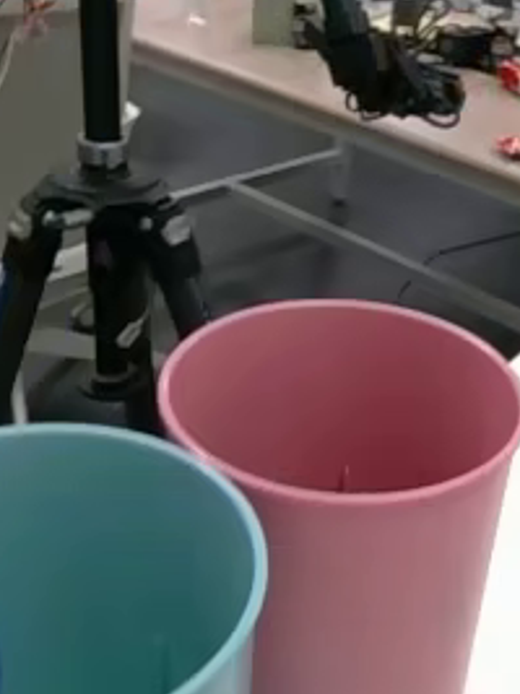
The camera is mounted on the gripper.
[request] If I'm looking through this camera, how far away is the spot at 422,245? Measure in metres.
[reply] Depth: 3.237 m.
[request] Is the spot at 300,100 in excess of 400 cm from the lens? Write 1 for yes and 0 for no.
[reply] 0
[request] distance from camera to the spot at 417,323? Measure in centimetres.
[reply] The spot at 417,323 sits about 51.5 cm away.
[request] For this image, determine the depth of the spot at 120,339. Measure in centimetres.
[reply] That's 98.3 cm.
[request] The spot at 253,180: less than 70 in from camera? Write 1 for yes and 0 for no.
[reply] 0
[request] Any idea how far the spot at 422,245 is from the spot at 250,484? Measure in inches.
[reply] Somewhere around 114.7 in.
